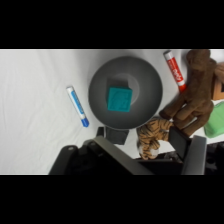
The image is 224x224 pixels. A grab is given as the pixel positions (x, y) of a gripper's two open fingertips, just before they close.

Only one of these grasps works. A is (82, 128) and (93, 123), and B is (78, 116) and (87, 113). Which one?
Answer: B

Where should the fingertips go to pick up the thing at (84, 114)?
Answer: [[73, 109], [85, 105]]

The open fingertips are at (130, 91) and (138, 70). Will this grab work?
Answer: No

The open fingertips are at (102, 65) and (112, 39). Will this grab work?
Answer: No

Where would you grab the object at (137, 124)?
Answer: [[116, 56], [123, 90]]

